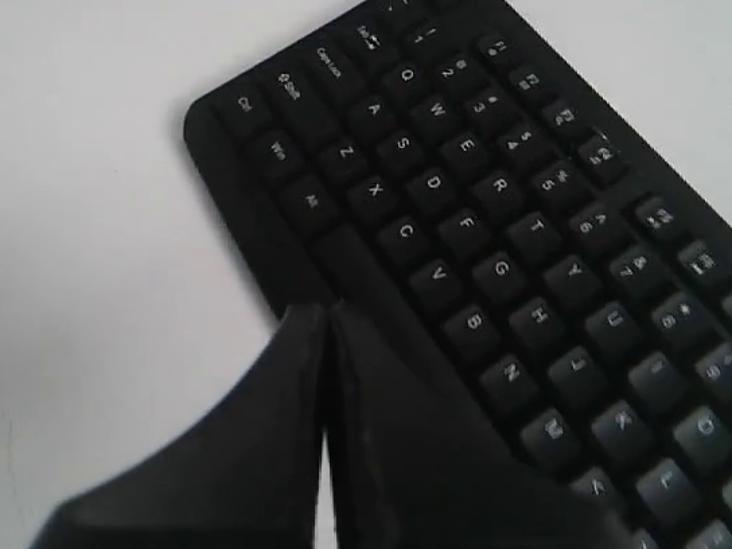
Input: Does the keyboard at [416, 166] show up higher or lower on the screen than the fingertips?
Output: In the image, the keyboard at [416, 166] appears higher than the fingertips.
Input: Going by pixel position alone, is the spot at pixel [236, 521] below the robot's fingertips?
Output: Yes.
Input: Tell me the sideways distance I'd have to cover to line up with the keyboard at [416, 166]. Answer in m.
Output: From here, 0.036 m right.
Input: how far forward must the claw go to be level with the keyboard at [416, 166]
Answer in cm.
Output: It's 13.0 cm.
